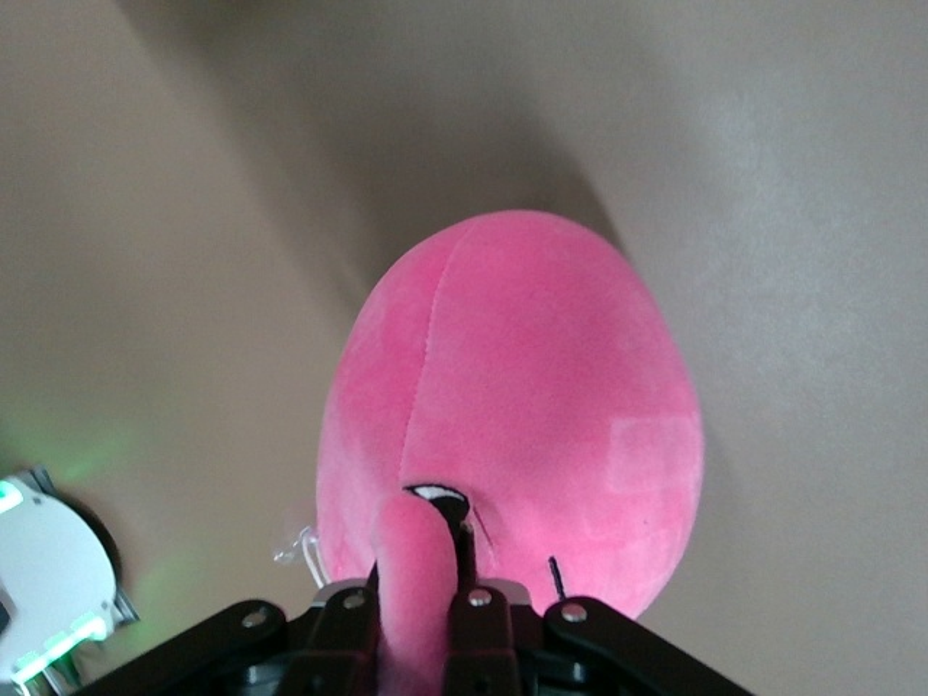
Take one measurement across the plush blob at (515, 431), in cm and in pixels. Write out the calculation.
Actual span ≈ 14.3 cm
Edges: (318, 505), (685, 368)
Apparent span = √((685 − 318)² + (505 − 368)²) = 392 px
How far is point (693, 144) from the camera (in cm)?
29.3
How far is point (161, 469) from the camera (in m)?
0.49
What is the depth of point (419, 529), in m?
0.12
